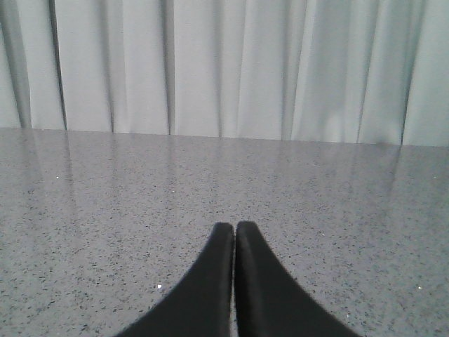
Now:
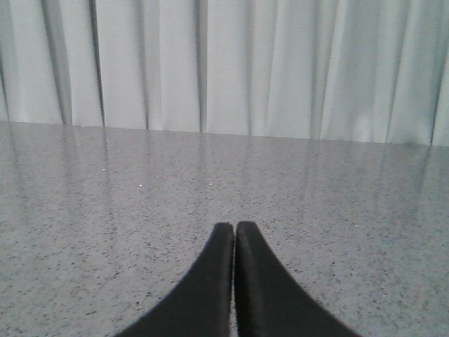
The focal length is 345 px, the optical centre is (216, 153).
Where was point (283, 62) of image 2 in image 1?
[252, 61]
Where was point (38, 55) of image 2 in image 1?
out of view
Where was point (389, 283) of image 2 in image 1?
[354, 300]
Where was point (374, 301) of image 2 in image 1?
hidden
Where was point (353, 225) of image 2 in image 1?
[319, 234]
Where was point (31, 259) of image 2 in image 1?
out of view
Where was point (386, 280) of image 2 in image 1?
[350, 297]
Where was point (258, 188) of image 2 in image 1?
[223, 195]
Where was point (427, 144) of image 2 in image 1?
[398, 143]
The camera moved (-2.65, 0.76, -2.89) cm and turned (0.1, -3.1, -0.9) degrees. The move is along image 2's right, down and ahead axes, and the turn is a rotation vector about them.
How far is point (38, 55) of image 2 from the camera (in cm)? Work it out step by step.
Same point in image 1: out of view, so can't triangulate
Depth ≈ 82.7 cm
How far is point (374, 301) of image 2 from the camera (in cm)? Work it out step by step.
Same point in image 1: hidden, so can't triangulate
Depth ≈ 28.7 cm
